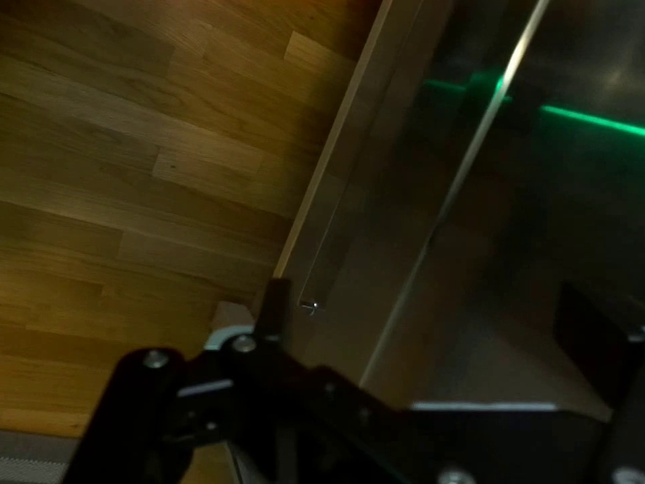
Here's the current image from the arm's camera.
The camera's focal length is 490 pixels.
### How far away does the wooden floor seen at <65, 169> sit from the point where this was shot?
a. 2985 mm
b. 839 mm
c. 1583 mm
b. 839 mm

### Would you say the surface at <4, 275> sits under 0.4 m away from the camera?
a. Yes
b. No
b. No

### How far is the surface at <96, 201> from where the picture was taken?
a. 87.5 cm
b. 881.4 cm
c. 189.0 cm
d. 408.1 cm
a. 87.5 cm

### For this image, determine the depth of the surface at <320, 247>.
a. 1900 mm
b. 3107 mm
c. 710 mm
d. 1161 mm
c. 710 mm

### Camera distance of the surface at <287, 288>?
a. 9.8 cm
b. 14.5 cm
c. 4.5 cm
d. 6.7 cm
b. 14.5 cm

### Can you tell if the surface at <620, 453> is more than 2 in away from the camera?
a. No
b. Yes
b. Yes

